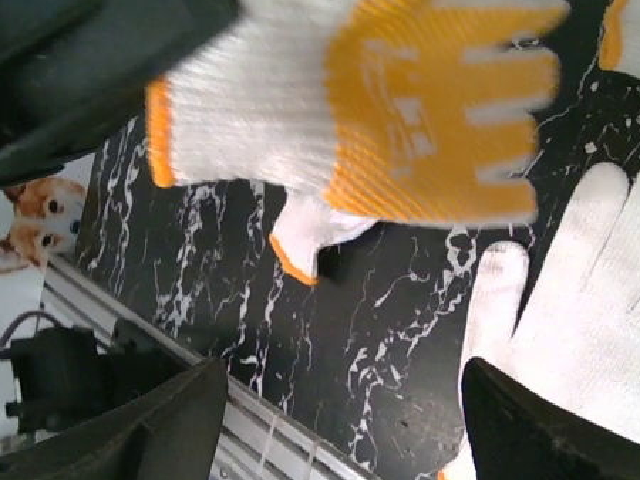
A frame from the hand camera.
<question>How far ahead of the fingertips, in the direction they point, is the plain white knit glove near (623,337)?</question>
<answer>100mm ahead.</answer>
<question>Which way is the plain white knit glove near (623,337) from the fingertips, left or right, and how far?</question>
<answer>From here, 150mm to the right.</answer>
